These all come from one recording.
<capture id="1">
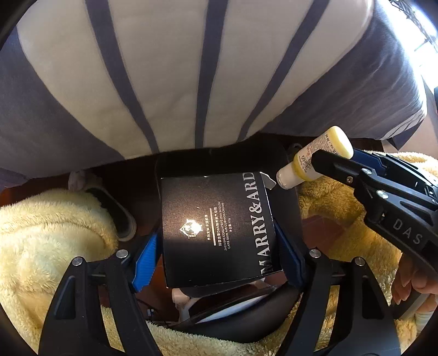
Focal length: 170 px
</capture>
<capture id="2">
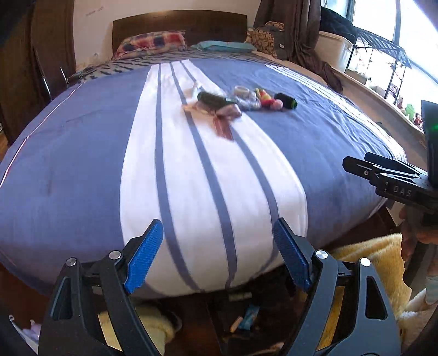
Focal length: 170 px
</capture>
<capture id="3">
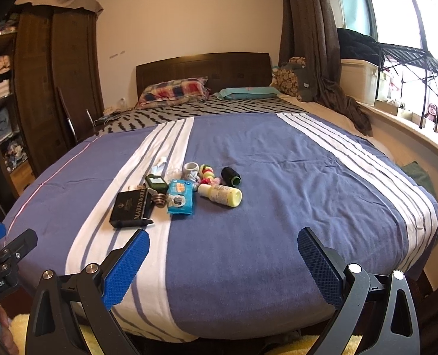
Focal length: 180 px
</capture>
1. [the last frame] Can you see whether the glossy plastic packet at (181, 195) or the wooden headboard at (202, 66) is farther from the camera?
wooden headboard
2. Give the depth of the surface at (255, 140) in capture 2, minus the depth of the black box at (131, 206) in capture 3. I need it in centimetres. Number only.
-6.5
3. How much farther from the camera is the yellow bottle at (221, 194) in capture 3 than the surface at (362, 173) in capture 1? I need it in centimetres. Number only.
22.6
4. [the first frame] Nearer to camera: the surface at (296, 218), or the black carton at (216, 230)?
black carton at (216, 230)
